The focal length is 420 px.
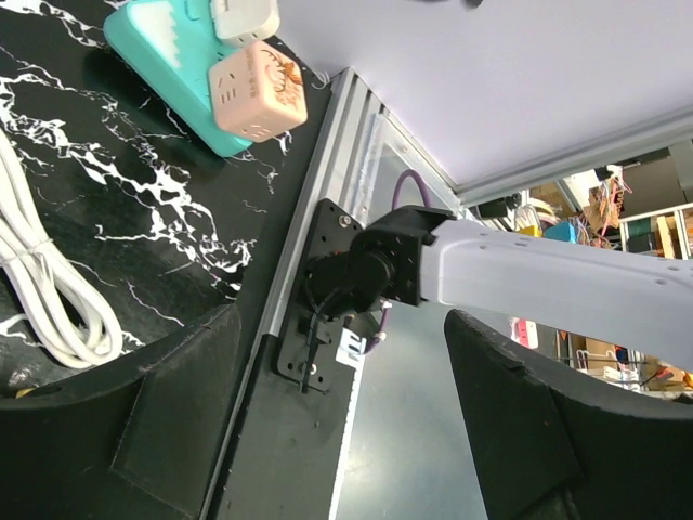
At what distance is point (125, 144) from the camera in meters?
0.329

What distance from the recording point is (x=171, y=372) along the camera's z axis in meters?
0.089

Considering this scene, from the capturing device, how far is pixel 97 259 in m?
0.300

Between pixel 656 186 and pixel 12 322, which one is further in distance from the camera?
pixel 656 186

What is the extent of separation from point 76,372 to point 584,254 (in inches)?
13.74

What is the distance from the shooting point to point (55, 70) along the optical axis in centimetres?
30.3

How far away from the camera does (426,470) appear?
52.0cm

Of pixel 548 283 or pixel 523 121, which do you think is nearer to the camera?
pixel 548 283

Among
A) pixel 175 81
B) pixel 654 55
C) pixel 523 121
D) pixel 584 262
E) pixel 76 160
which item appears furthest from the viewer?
pixel 523 121

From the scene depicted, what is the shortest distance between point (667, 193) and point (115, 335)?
4.487m

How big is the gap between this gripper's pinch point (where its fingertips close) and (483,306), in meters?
0.195

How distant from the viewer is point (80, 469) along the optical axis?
0.060 metres

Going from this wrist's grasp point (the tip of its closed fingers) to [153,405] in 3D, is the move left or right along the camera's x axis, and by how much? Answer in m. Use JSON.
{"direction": "left", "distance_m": 0.036}

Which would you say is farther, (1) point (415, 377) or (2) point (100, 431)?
(1) point (415, 377)

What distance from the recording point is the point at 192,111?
34.8 centimetres

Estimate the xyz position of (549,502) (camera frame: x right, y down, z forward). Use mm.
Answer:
(36, 43, 75)

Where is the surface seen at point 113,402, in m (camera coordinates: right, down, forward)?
(-0.038, 0.022, 0.068)

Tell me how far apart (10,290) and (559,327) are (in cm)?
35.8

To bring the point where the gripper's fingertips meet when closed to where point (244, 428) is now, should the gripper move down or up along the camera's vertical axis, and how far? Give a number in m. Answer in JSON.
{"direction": "down", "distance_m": 0.119}

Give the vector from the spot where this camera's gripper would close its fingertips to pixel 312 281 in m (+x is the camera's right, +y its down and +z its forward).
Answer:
(-0.033, -0.003, 0.268)

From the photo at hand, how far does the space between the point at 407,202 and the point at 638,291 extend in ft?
1.244

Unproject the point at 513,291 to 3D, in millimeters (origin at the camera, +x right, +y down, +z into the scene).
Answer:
(117, 20, 298)

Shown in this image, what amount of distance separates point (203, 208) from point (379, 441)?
1.025ft

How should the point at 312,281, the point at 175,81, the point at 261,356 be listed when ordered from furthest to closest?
the point at 312,281 > the point at 261,356 > the point at 175,81

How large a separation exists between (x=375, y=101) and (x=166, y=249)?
0.389 meters

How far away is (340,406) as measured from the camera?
0.434 m

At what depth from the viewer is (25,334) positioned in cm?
26.1
